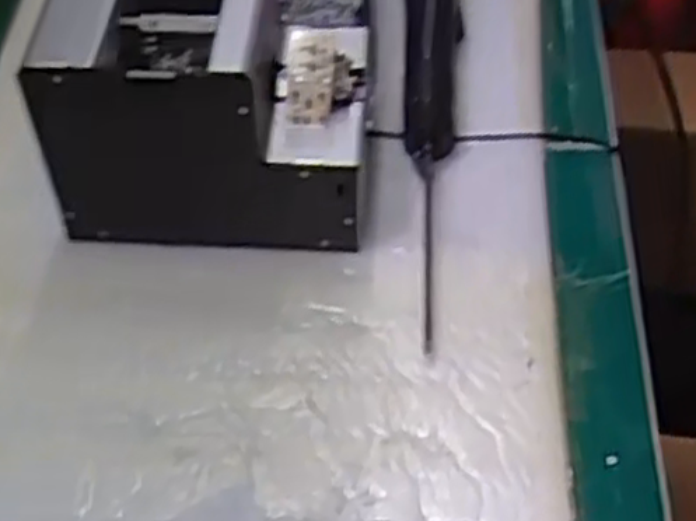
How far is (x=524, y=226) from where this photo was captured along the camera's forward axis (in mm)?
632

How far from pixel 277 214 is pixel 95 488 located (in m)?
0.183

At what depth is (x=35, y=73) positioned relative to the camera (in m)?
0.511

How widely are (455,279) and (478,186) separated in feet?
0.258

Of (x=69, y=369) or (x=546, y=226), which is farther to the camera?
(x=546, y=226)

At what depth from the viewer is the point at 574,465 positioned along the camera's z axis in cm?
53.4

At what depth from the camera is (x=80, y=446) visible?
0.540 meters

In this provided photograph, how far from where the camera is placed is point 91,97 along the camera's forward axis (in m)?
0.521

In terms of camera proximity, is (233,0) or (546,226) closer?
(233,0)

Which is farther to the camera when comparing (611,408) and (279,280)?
(279,280)

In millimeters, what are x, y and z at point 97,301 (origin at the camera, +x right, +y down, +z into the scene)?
(-146, 24, 593)

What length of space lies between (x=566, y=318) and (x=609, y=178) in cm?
12.1

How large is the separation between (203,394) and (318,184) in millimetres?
131

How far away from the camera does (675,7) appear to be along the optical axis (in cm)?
136.8

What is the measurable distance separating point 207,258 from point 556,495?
9.60 inches

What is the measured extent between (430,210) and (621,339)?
132 millimetres

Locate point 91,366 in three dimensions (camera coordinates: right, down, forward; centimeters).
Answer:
(-14.3, 5.9, 56.8)

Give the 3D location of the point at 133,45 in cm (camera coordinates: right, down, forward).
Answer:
(-12.6, -12.7, 59.6)

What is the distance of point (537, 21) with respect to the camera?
0.759m

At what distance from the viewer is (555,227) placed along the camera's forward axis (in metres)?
0.630

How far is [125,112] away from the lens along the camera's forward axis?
0.530 m
